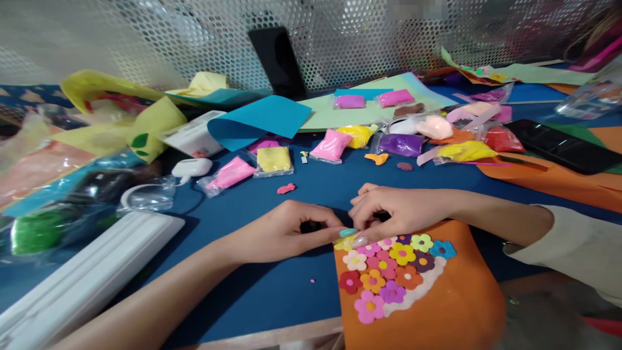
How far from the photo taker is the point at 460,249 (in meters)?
0.139

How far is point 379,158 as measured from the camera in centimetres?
24.6

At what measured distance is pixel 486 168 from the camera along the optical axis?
0.644 ft

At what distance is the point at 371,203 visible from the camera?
0.512ft

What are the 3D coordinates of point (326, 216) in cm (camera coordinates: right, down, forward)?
(1.6, 5.6, 16.6)

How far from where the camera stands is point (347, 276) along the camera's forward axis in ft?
0.503

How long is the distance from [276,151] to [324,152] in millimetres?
89

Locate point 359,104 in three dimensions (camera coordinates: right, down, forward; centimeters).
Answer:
(10.8, -20.6, 35.9)

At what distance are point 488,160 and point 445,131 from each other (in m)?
0.087

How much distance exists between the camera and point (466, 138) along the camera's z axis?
22.2 centimetres

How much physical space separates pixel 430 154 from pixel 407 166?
0.051m

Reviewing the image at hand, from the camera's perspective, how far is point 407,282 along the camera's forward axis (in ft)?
0.450

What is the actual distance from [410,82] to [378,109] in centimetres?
15.9

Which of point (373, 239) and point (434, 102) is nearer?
point (373, 239)

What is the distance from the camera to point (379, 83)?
16.20 inches

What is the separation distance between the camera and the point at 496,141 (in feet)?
0.680

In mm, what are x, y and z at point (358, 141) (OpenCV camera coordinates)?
(81, -75, 274)

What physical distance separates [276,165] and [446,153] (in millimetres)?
265

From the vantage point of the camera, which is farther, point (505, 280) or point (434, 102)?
point (434, 102)

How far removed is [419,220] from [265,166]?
0.786ft
